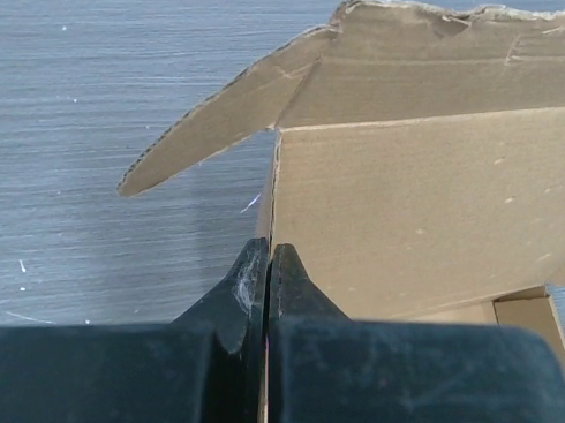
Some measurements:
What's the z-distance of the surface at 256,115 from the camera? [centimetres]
12.7 centimetres or so.
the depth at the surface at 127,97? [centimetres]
I'd estimate 38.9 centimetres.
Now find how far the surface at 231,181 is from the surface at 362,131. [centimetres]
24.7 centimetres or so.
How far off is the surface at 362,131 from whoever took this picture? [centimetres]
Somewhere near 15.3 centimetres.
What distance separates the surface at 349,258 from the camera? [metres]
Estimated at 0.241 metres.
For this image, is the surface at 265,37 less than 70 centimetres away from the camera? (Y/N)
Y
